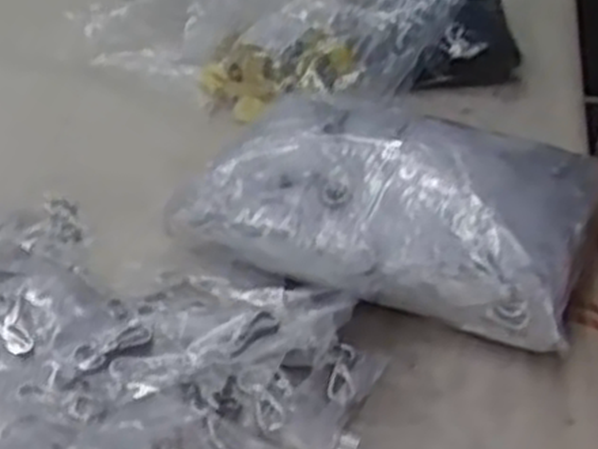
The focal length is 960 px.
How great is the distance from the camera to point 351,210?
577mm

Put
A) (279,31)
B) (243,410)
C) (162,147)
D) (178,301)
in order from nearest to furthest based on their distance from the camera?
(243,410) → (178,301) → (162,147) → (279,31)

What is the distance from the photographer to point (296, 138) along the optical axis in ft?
2.040

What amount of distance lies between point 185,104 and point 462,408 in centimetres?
37.9

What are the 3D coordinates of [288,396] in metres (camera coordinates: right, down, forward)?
(-0.006, 0.094, 0.516)

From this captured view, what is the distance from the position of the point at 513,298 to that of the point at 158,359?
0.200 meters

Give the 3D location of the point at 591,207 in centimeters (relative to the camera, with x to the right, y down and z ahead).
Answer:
(17.8, -1.0, 58.2)

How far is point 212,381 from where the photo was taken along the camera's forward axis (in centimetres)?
51.7

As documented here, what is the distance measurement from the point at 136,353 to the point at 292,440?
10.0 cm

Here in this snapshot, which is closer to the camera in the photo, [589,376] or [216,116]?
[589,376]

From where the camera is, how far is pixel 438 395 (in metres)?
0.531

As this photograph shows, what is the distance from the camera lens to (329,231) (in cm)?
57.7

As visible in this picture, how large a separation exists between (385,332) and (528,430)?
0.345 feet

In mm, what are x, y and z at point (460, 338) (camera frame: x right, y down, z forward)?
(95, 67, 557)

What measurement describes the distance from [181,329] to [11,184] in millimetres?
213

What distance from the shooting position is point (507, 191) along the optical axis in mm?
566

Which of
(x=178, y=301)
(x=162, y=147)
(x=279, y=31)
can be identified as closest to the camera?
(x=178, y=301)

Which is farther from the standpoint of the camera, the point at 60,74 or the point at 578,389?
the point at 60,74

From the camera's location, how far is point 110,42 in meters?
0.835

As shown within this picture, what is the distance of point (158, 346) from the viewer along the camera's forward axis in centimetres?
52.7

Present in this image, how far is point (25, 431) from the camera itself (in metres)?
0.458

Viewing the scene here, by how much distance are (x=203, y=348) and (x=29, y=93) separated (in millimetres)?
360

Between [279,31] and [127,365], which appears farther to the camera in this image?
[279,31]
